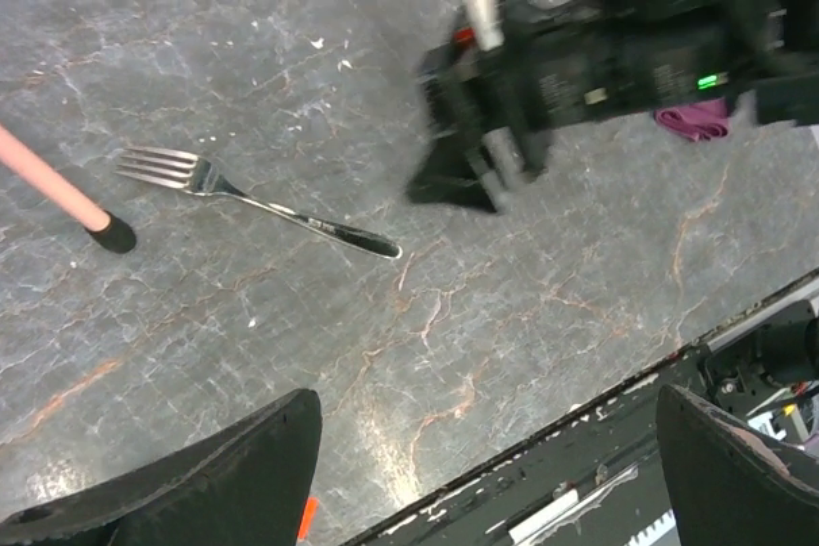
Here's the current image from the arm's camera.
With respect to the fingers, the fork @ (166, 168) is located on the left.
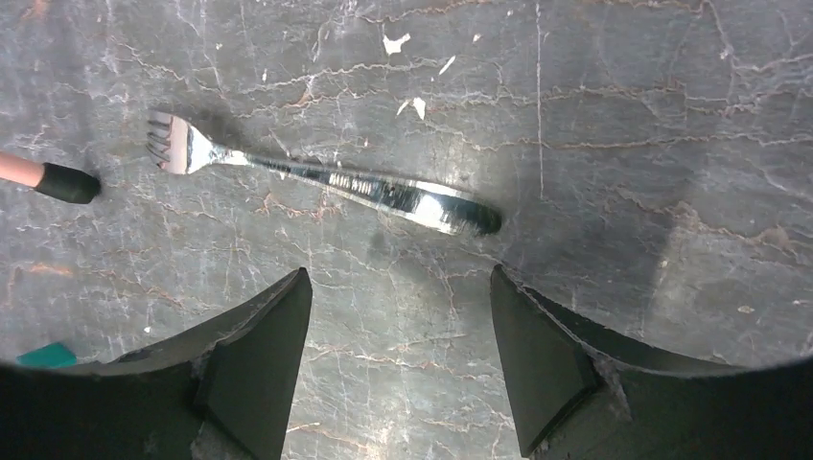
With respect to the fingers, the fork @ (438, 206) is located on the right.
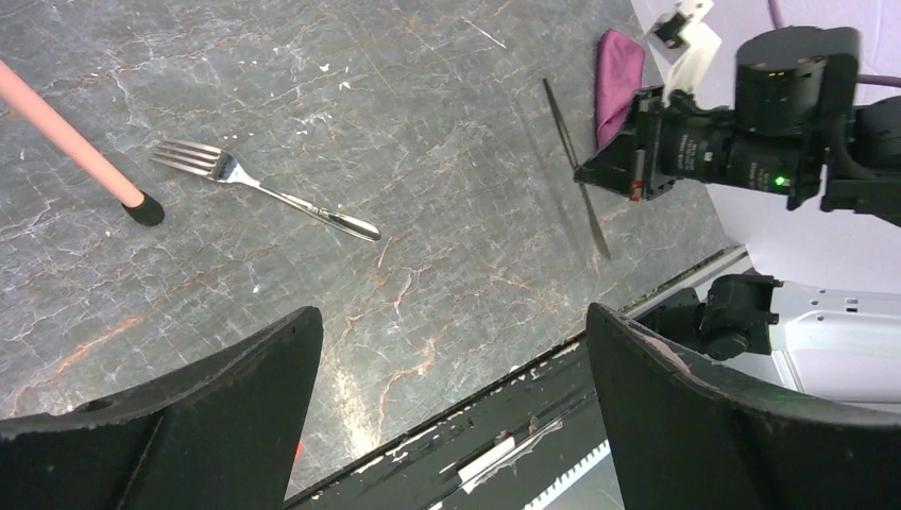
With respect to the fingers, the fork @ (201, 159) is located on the left.
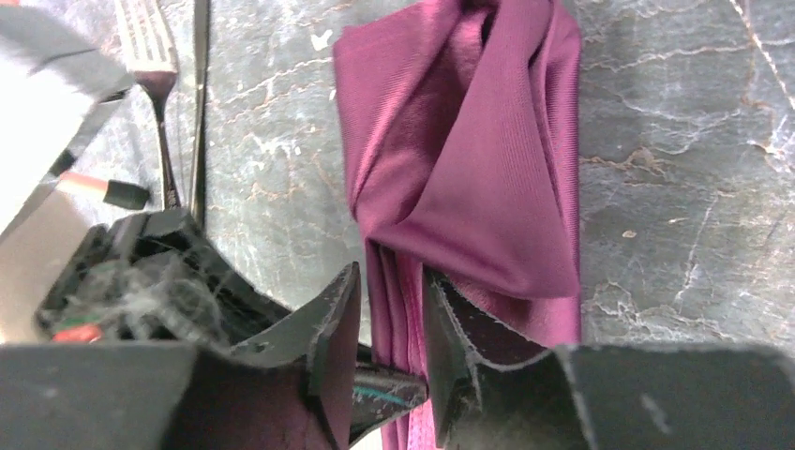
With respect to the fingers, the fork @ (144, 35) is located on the left.
